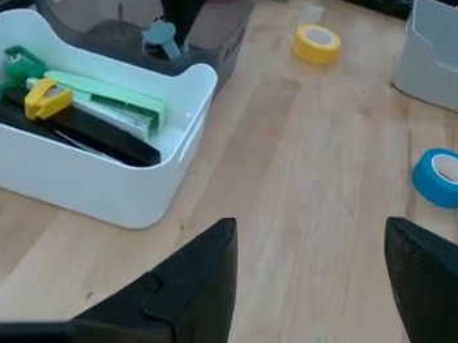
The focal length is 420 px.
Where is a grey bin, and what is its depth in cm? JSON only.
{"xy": [132, 16], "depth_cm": 52.6}
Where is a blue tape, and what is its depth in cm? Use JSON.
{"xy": [446, 175], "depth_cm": 42.8}
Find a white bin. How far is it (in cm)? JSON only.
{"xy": [59, 148], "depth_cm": 27.4}
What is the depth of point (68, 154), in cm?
27.6
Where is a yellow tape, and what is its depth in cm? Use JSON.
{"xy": [316, 43], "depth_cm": 55.2}
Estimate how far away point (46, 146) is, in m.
0.276
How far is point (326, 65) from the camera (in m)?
0.566
